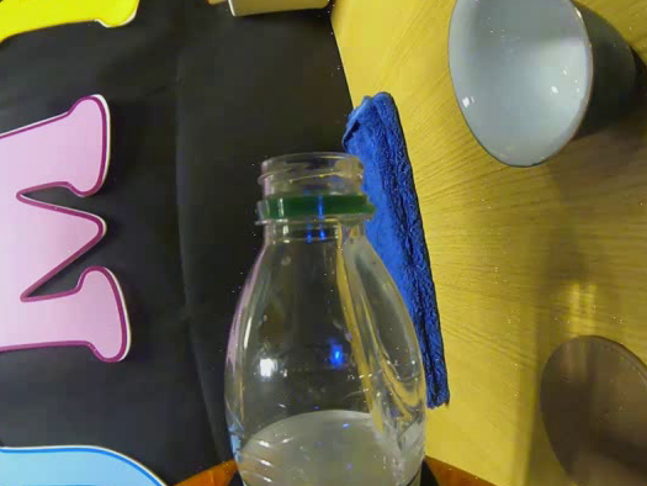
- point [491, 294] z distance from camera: 23.9 cm
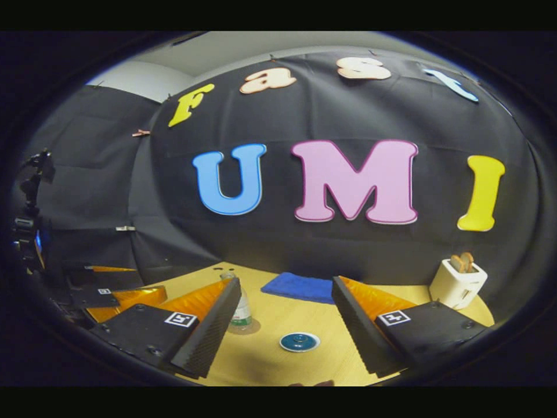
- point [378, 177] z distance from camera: 48.2 cm
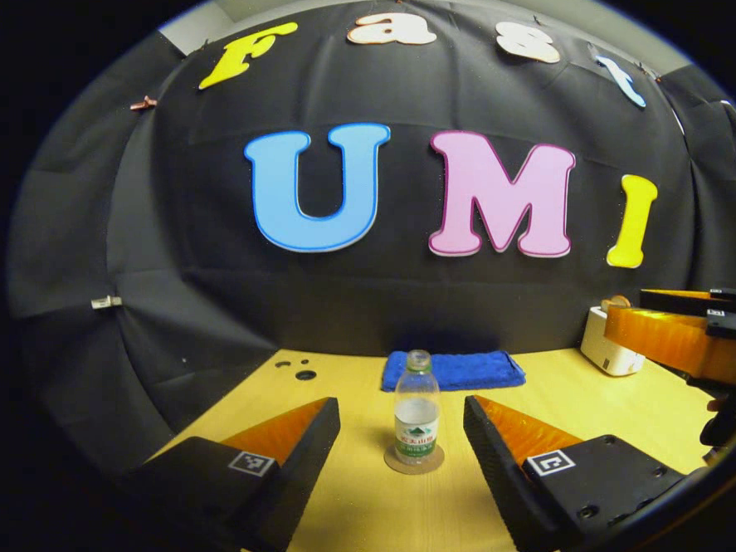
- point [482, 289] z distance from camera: 55.0 cm
